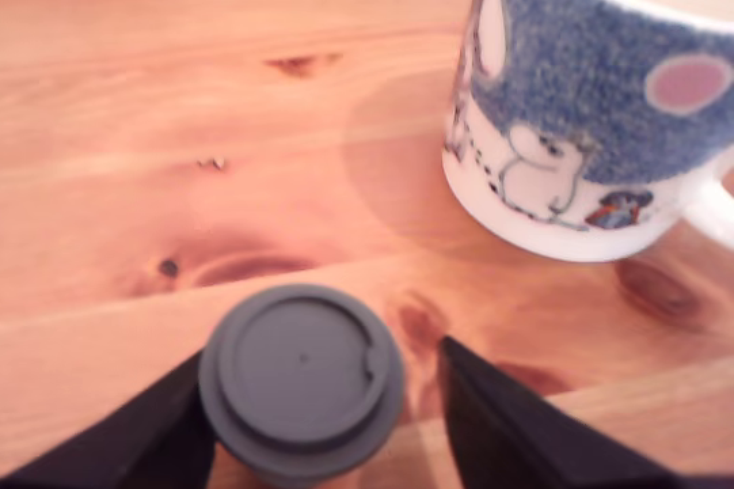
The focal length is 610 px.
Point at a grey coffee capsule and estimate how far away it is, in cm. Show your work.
Position in the image: (301, 385)
Edges: (230, 311), (373, 454)
Apparent span = sqrt((373 - 230)**2 + (454 - 311)**2) = 202 px
Physical span ~ 3.4 cm
Distance from the camera = focal length * physical span / apparent span = 610 * 3.4 / 202 = 10.3 cm
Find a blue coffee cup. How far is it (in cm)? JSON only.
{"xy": [586, 97], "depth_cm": 12.9}
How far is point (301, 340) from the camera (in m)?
0.11
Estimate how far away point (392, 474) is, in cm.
13.5
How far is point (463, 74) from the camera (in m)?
0.16
